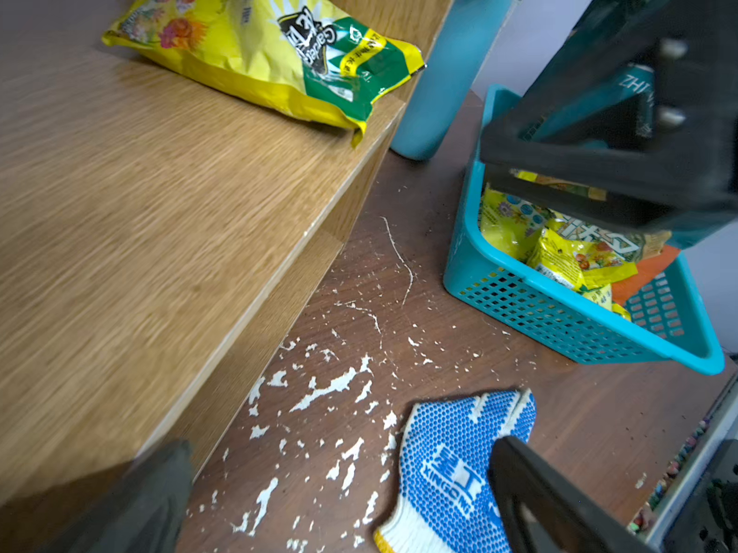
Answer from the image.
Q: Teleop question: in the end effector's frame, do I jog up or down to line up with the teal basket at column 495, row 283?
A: down
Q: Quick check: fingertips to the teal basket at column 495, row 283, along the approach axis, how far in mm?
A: 214 millimetres
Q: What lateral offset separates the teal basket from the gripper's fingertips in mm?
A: right 159 millimetres
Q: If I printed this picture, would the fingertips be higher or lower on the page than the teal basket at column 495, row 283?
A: lower
